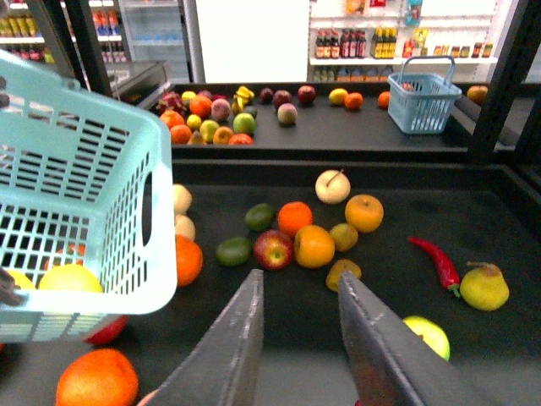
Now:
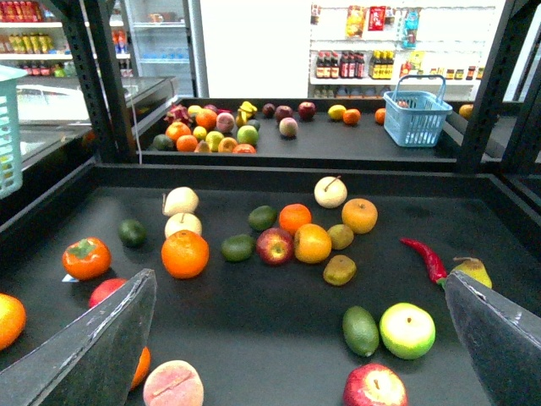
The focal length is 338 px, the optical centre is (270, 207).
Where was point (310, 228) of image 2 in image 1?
[312, 231]
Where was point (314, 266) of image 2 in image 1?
[316, 270]
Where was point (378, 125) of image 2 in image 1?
[381, 110]
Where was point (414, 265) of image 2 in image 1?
[424, 268]
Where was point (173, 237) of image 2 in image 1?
hidden
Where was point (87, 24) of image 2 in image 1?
[63, 4]
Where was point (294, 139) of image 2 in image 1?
[293, 127]
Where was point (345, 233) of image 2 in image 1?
[349, 234]
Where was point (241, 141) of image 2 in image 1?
[237, 131]
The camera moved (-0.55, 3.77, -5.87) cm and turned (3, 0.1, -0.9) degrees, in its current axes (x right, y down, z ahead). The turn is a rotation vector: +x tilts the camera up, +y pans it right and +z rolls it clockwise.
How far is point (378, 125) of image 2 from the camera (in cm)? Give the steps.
Same point in image 1: (381, 110)
Lens distortion: small
Corrected for the turn = (381, 110) rotated by (-3, -0.1, 0.9) degrees = (380, 131)
Parallax in y = 131 − 125 = 6 px, too small to triangulate
Depth by eye ≈ 151.2 cm
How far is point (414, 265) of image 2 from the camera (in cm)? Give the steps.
Same point in image 1: (424, 268)
Lens distortion: small
Corrected for the turn = (424, 268) rotated by (-3, -0.1, 0.9) degrees = (424, 289)
Parallax in y = 289 − 265 = 24 px
Pixels from centre = 289 − 207 = 82 px
Depth = (focal length × move down − pixels from centre × move ahead) ÷ parallax = (338 × 3.77 − 82 × (-5.87)) ÷ 24 = (1274.26 − (-481.34)) ÷ 24 = 1755.6 ÷ 24 = 73.1 cm
